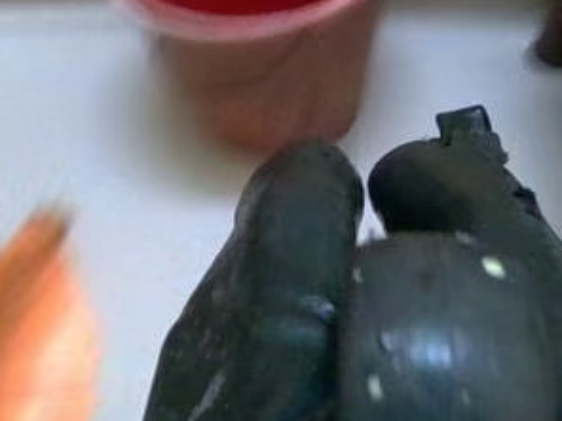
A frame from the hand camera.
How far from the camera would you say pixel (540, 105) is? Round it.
0.94 m

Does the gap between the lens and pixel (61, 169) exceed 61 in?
no

